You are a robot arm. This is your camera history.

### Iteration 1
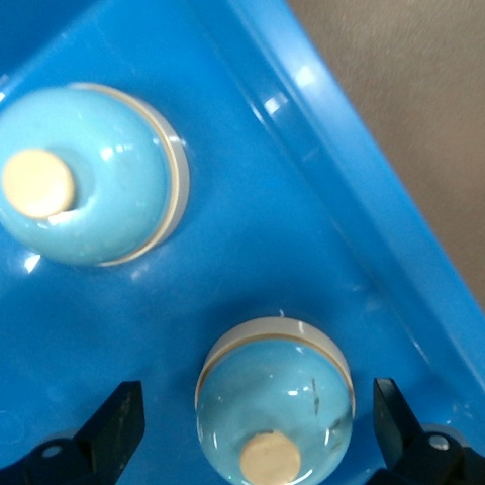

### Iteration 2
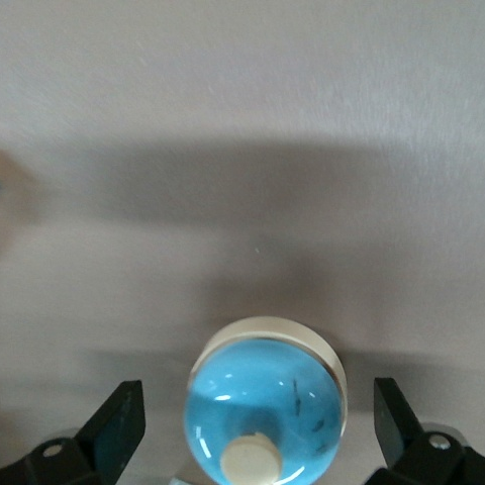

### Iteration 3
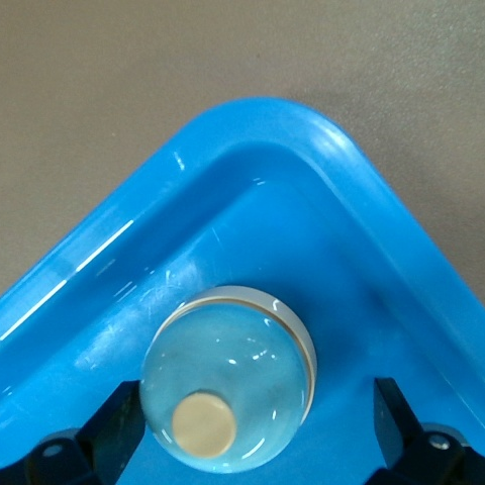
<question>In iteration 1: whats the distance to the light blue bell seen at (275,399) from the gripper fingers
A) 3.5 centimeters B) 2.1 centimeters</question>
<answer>A)</answer>
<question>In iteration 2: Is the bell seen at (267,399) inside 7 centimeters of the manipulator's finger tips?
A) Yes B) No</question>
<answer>A)</answer>
